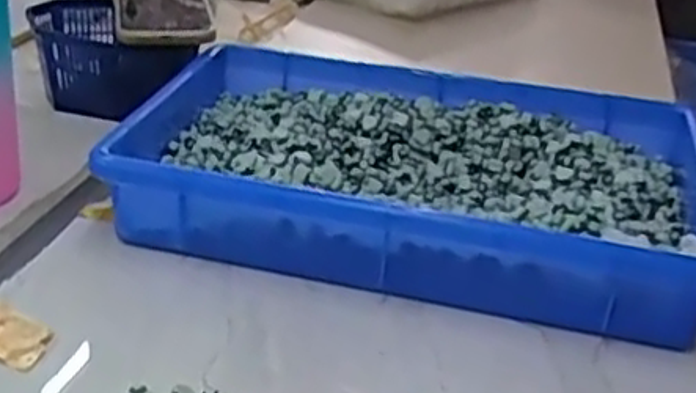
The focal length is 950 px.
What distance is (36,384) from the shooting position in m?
0.46

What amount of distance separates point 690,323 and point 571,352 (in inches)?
2.53

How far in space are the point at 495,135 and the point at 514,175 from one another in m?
0.04

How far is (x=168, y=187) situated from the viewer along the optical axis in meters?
0.55

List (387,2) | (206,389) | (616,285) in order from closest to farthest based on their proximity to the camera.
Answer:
(206,389) < (616,285) < (387,2)

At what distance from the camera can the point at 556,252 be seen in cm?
52.5

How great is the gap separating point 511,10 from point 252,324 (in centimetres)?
77.3

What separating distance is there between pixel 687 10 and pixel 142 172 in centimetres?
119.4

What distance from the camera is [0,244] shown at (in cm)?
58.0

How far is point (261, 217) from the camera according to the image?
55.5 centimetres

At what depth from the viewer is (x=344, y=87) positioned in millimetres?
745

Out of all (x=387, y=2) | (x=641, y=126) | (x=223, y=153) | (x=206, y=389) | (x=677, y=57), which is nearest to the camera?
(x=206, y=389)

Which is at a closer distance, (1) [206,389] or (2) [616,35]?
(1) [206,389]

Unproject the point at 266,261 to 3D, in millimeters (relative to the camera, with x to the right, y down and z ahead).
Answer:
(-50, 40, 577)

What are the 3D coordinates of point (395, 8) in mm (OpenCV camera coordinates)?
(55, -220, 1126)

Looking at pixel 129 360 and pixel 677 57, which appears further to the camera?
pixel 677 57

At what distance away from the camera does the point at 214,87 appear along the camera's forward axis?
0.75 meters

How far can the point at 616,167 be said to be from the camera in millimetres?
648

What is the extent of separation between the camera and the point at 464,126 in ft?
2.31

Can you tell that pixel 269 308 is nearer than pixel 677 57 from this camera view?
Yes

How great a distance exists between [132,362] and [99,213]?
18.0 centimetres

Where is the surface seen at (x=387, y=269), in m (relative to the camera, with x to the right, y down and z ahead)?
(0.022, 0.042, 0.556)

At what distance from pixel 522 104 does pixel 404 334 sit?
25.6 cm
